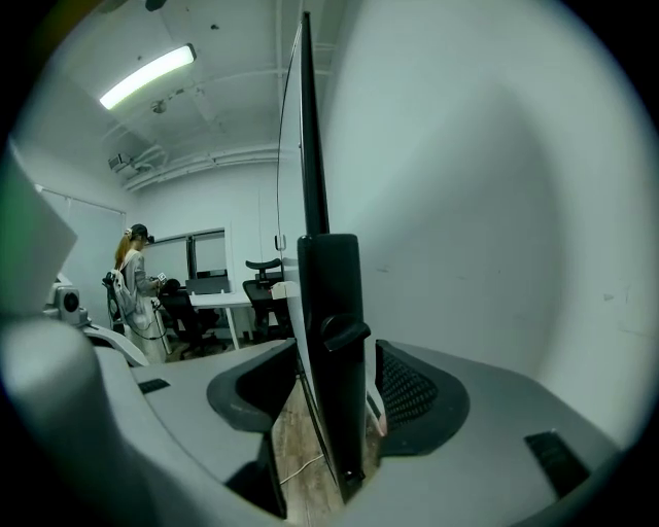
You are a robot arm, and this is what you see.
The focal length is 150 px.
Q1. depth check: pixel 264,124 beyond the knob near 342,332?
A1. Yes.

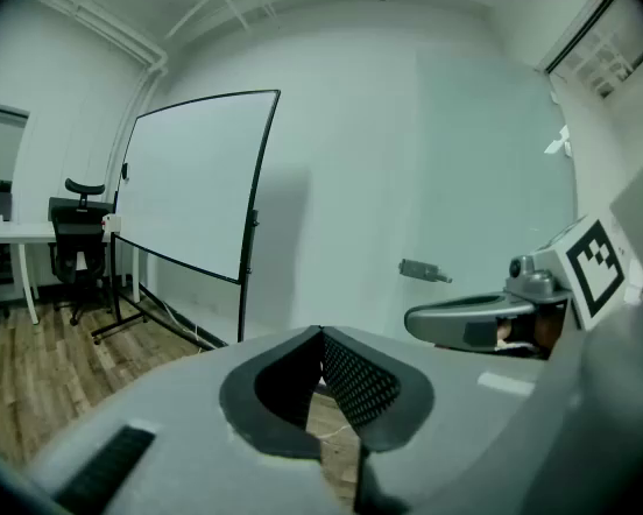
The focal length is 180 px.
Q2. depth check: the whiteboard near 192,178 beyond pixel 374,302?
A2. No.

